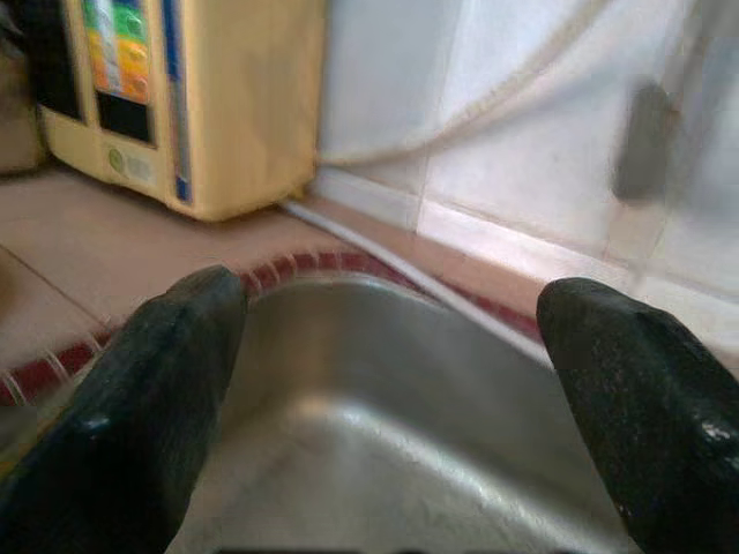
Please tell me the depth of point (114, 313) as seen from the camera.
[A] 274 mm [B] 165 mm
A
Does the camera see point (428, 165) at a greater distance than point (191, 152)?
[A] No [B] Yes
B
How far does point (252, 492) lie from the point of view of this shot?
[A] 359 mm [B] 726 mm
A
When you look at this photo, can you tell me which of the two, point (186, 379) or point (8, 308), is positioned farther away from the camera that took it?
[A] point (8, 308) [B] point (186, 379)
A
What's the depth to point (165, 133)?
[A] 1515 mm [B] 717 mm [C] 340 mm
C
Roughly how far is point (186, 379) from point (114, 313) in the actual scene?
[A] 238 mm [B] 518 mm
A
